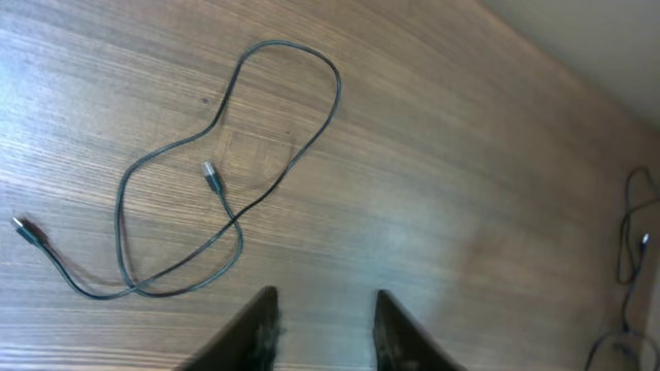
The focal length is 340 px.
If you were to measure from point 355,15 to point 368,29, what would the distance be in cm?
2.2

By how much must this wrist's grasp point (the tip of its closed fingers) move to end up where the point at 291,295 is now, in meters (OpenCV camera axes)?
(-0.042, 0.086, 0.272)

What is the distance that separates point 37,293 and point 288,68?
0.982 ft

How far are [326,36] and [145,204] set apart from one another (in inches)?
10.00

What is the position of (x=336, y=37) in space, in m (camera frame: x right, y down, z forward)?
(0.007, -0.167, 0.375)

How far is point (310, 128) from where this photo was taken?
1.206 feet

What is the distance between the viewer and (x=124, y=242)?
0.29 meters

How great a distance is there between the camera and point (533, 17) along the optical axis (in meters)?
0.49

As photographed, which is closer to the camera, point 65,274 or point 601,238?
point 65,274

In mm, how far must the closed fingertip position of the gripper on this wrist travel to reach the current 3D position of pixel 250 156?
266

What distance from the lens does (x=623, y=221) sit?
671mm

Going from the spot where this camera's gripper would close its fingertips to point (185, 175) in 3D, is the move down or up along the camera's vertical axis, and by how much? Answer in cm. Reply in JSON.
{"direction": "up", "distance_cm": 4.4}

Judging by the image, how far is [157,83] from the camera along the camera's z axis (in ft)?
0.99

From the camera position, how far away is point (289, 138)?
358mm

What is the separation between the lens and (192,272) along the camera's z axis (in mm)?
322

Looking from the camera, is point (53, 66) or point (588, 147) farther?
point (588, 147)

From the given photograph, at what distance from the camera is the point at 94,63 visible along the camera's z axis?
27.9 centimetres

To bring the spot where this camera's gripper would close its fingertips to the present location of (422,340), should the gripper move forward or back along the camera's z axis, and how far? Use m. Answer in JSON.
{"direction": "back", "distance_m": 0.032}

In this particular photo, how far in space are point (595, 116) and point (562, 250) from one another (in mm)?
256

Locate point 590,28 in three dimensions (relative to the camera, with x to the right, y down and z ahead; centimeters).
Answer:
(37.8, -23.0, 48.1)

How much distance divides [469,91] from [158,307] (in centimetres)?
46.1

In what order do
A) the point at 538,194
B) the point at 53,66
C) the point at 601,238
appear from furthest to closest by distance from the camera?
the point at 601,238
the point at 538,194
the point at 53,66

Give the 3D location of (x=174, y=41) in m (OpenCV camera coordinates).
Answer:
(-0.143, -0.133, 0.305)

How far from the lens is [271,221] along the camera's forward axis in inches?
13.92

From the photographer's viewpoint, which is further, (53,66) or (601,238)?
(601,238)

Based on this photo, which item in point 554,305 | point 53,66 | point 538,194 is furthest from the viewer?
point 554,305

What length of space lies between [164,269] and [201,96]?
0.547ft
